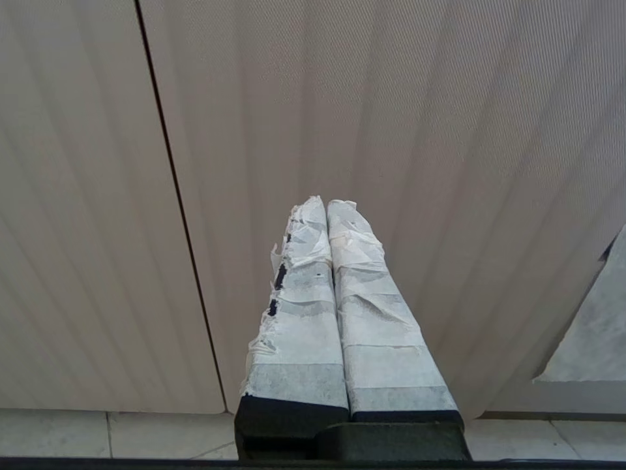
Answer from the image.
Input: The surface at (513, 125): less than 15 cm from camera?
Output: No.
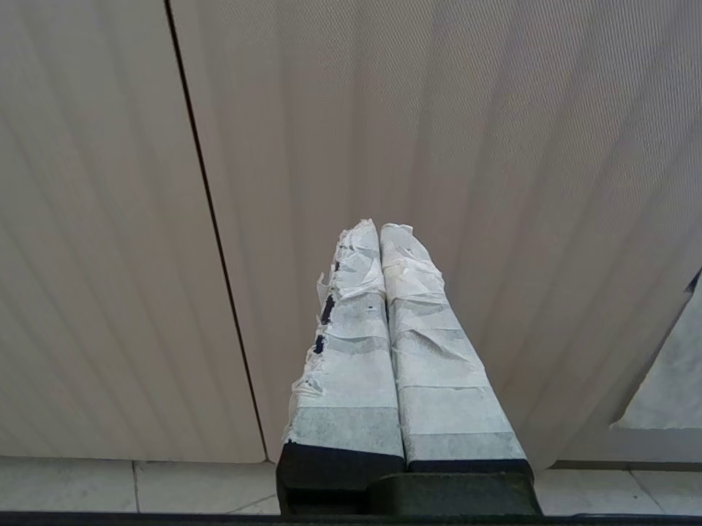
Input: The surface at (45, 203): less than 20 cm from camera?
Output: No.
